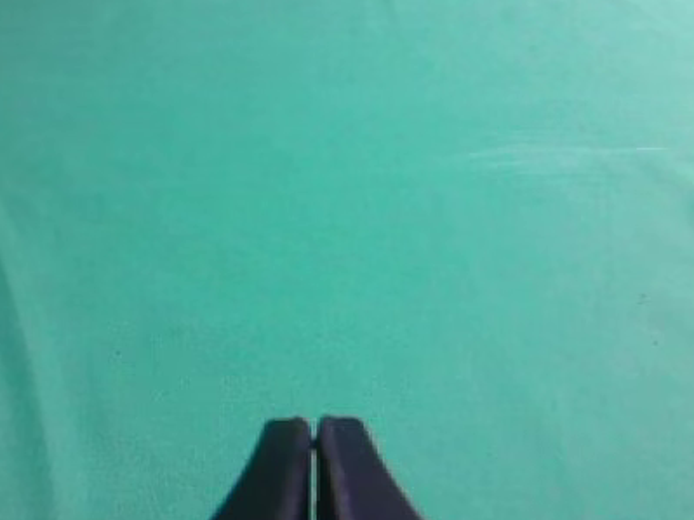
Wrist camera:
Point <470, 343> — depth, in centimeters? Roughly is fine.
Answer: In this image, the depth of point <470, 343> is roughly 31 cm.
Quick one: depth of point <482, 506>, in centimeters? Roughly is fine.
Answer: The estimated depth of point <482, 506> from the camera is 26 cm.
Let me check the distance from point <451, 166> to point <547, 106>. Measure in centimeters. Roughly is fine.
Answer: A string stretched from point <451, 166> to point <547, 106> would measure 7 cm.
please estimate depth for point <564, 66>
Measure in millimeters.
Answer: The camera is separated from point <564, 66> by 447 mm.
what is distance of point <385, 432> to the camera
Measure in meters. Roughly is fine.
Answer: The depth of point <385, 432> is 0.28 m.
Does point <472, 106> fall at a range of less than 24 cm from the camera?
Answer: No.
